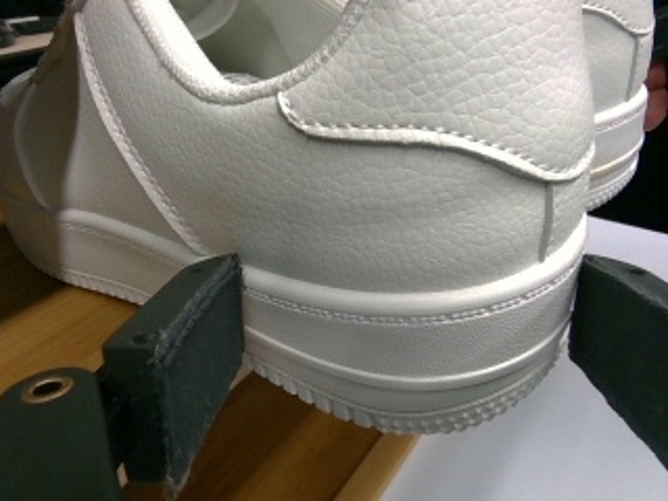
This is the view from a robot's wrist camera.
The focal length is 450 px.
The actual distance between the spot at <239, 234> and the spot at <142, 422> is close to 0.037 m.
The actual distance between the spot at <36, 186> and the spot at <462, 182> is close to 0.135 m.
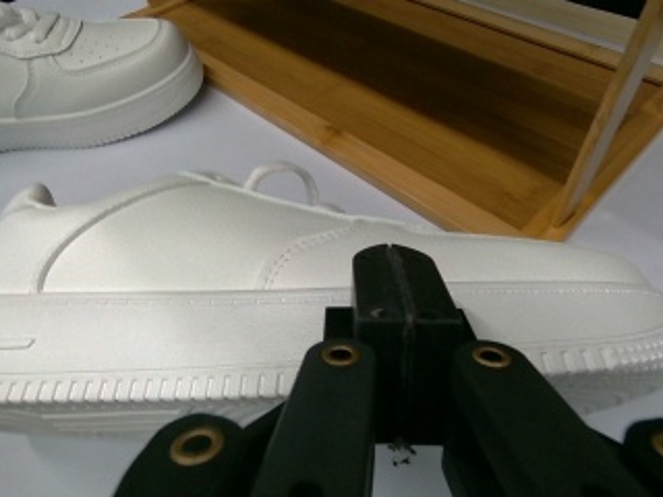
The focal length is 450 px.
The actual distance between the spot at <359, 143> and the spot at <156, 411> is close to 0.238 m.
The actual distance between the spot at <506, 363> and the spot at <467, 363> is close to 0.006 m.
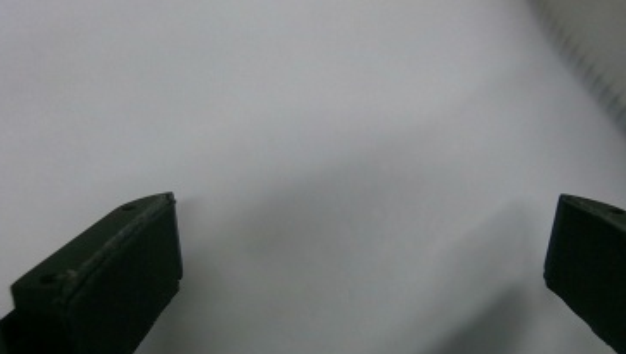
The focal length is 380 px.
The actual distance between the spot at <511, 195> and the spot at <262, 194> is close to 0.069 m.
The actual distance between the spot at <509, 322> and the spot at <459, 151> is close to 0.049 m.
